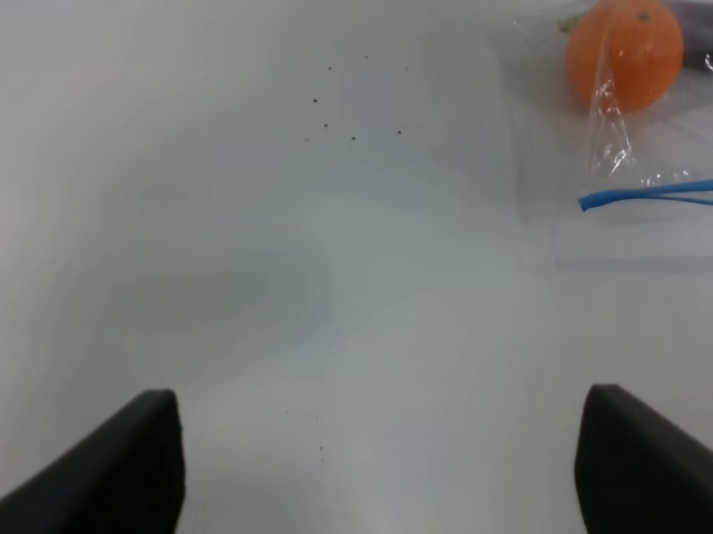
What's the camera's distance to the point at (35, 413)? 0.308 m.
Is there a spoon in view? no
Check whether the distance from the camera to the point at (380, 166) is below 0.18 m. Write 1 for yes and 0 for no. 0
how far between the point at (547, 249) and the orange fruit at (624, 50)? 0.102 m.
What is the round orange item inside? a clear plastic bag
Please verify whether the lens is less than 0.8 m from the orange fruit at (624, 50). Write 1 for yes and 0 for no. 1
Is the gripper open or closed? open
